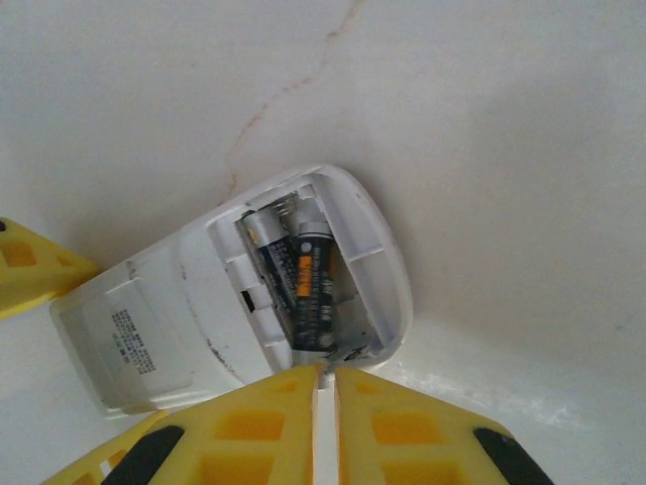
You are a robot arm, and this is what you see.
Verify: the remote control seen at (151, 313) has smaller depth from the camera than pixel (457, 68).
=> Nope
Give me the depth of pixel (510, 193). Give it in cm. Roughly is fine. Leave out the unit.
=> 9
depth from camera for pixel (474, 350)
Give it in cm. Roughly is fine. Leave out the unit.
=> 10
